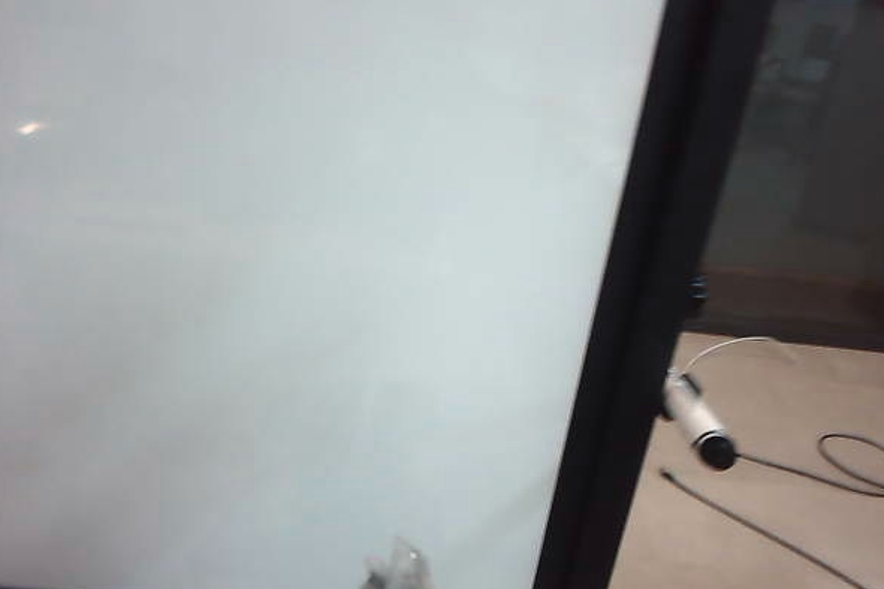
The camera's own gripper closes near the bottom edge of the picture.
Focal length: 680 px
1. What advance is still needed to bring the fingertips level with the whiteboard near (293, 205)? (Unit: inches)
8.0 inches.
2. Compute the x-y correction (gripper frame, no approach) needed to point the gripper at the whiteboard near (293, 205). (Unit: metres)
Left by 0.062 metres, then down by 0.026 metres.
